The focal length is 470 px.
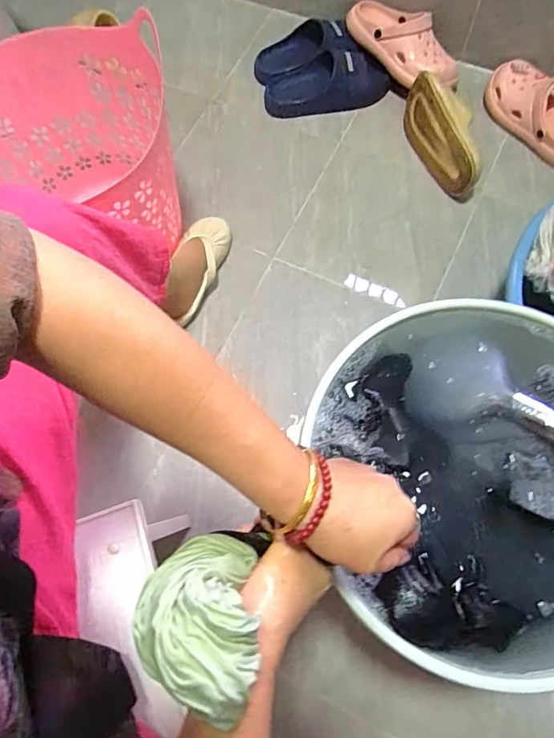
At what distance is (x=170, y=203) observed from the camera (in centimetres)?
81.0

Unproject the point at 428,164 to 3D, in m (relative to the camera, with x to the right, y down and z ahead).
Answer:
(0.307, -0.416, 0.963)

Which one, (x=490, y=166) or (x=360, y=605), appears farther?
(x=490, y=166)

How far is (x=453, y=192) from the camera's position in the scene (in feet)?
3.12

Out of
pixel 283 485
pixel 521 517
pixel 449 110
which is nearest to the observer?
pixel 283 485

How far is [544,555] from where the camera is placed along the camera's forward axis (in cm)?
42.3

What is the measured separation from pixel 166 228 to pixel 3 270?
0.65 metres

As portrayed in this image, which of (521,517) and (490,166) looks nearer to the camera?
(521,517)

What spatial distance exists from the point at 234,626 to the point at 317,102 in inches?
42.76

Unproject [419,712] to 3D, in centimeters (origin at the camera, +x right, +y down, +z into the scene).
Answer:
(19.8, 47.8, 65.9)

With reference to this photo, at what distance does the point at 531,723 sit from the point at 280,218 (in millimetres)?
923

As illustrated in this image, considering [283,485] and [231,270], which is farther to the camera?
[231,270]

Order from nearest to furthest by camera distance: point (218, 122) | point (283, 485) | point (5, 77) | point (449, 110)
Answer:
point (283, 485)
point (5, 77)
point (449, 110)
point (218, 122)

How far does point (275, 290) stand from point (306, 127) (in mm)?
419

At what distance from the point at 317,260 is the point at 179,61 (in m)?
0.57

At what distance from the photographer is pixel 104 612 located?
1.566 ft

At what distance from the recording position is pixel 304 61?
104.5 centimetres

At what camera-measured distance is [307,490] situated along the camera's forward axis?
0.991ft

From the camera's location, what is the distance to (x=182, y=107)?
106.8 cm

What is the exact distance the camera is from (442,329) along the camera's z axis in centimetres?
49.0

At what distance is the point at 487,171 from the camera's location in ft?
3.20

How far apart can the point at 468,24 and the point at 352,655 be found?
1242mm

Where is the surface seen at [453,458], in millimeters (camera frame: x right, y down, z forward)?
(172, 87, 461)
